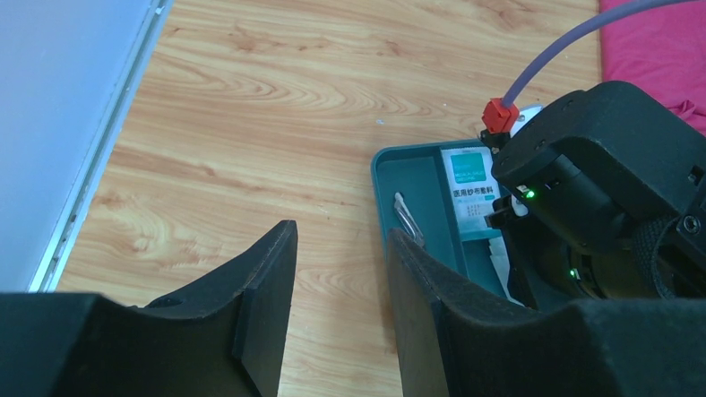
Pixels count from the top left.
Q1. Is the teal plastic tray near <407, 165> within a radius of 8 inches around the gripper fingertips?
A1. No

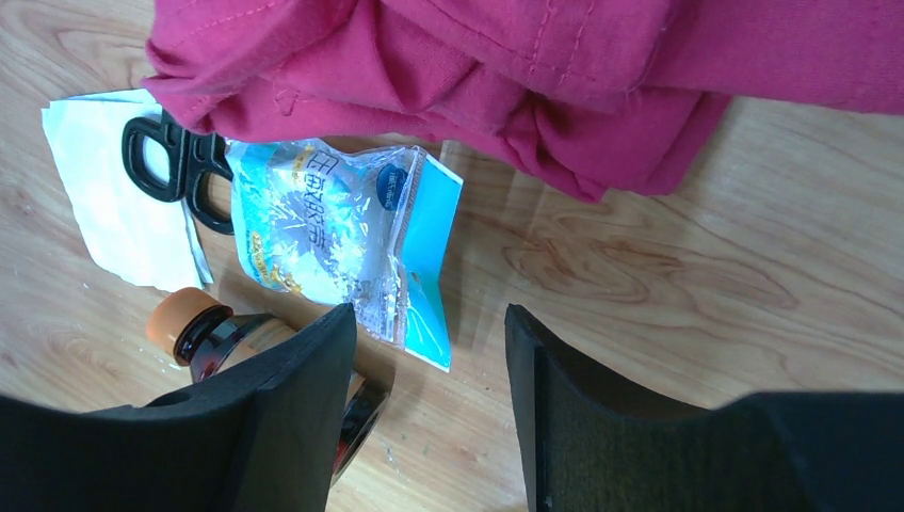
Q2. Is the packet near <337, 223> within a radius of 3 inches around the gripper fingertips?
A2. Yes

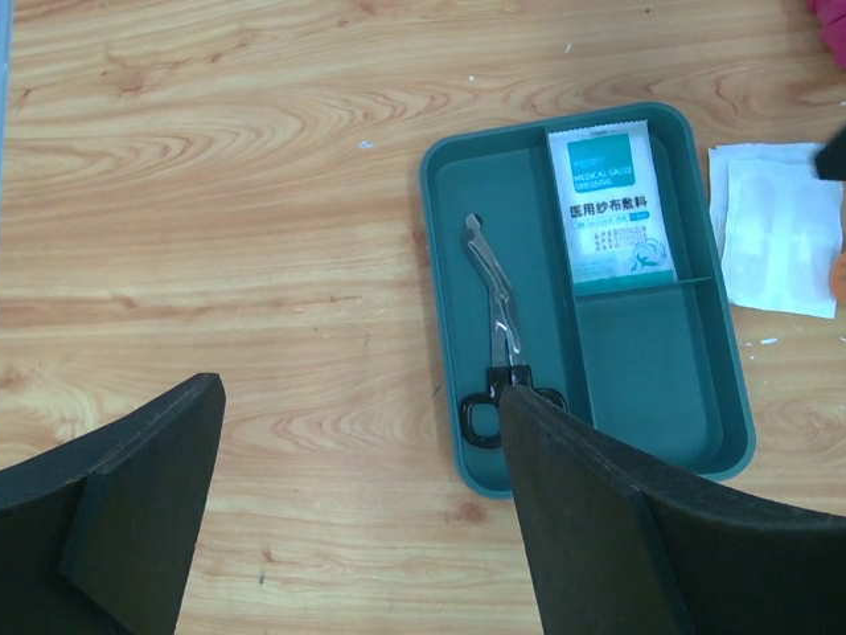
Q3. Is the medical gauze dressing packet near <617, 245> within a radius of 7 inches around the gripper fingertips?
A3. No

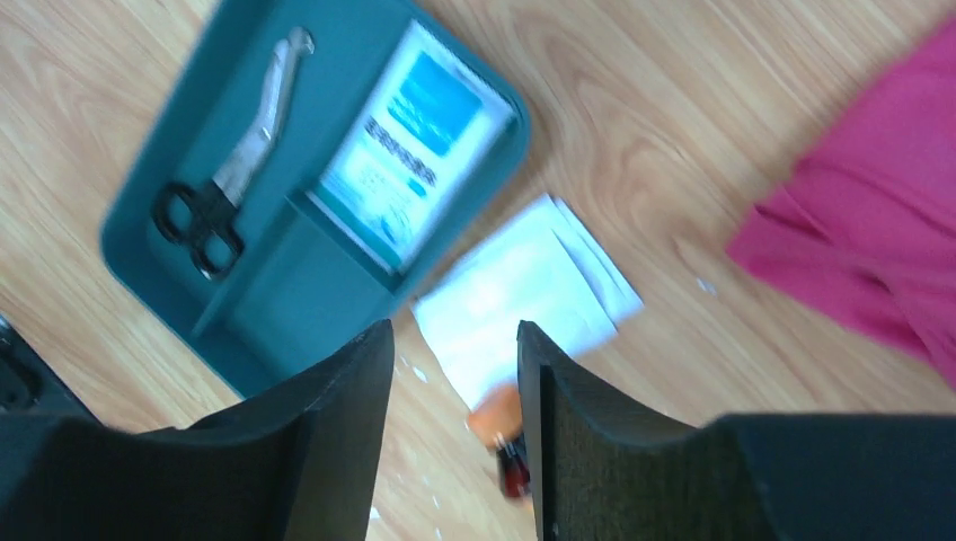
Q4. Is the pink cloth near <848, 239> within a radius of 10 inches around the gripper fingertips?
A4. Yes

